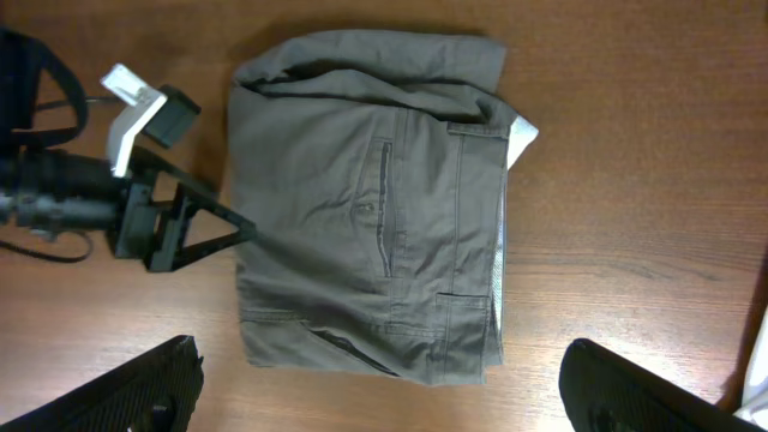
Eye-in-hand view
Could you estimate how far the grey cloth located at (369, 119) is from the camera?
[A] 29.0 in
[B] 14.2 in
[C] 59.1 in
[B]
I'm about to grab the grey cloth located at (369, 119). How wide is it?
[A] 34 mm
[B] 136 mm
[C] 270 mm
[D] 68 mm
[C]
